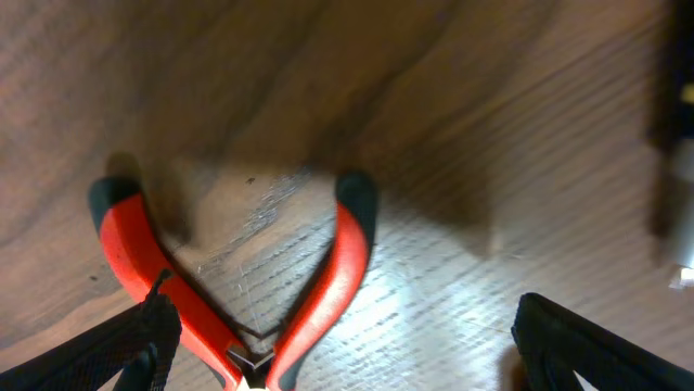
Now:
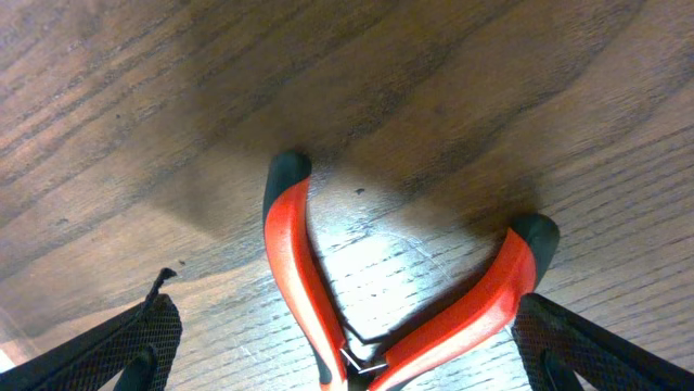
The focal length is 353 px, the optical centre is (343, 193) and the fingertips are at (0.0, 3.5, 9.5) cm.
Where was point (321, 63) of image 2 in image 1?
[184, 59]
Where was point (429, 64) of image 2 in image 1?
[292, 43]
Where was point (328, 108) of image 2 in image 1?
[201, 102]
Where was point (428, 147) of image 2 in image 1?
[308, 127]
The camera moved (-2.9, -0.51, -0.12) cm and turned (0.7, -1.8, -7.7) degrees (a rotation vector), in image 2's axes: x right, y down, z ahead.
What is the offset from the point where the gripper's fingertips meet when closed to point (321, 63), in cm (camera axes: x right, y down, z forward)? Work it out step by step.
Match in image 1: (184, 59)
Lens distortion: small
Without the rotation = (184, 59) rotated by (-0.7, 1.8, 7.7) degrees = (216, 47)
Shift in x = 216 - 321 = -105 px
Pixels from centre = 216 - 343 = -127 px
Depth = (focal length * move right - pixels from centre * move ahead) / shift = (353 * (-2.9) - (-127) * (-0.12)) / (-105) = (-1023.7 - 15.24) / (-105) = -1038.94 / (-105) = 9.9 cm
Right of the camera = (x - centre x) * depth / focal length = (321 - 343) * 9.9 / 353 = -0.6 cm
Down from the camera = (y - centre y) * depth / focal length = (63 - 193) * 9.9 / 353 = -3.6 cm
From the fingertips = (right, down, depth) - fingertips = (-0.6, -3.6, 9.9) - (0.0, 3.5, 9.5) = (-0.6, -7.1, 0.4) cm
Between the fingers? no
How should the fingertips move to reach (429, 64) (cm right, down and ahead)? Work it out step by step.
Match in image 1: (292, 43)
Lens distortion: small
Without the rotation = (292, 43) rotated by (-0.7, 1.8, 7.7) degrees = (324, 44)
Shift in x = 324 - 429 = -105 px
Pixels from centre = 324 - 343 = -19 px
Depth = (focal length * move right - pixels from centre * move ahead) / shift = (353 * (-2.9) - (-19) * (-0.12)) / (-105) = (-1023.7 - 2.28) / (-105) = -1025.98 / (-105) = 9.8 cm
Right of the camera = (x - centre x) * depth / focal length = (429 - 343) * 9.8 / 353 = 2.4 cm
Down from the camera = (y - centre y) * depth / focal length = (64 - 193) * 9.8 / 353 = -3.6 cm
From the fingertips = (right, down, depth) - fingertips = (2.4, -3.6, 9.8) - (0.0, 3.5, 9.5) = (2.4, -7.1, 0.3) cm
Between the fingers? no
